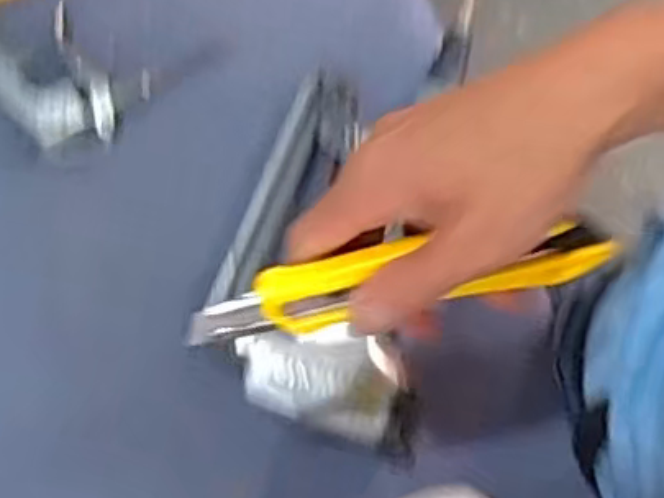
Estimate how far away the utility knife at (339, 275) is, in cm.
37.3
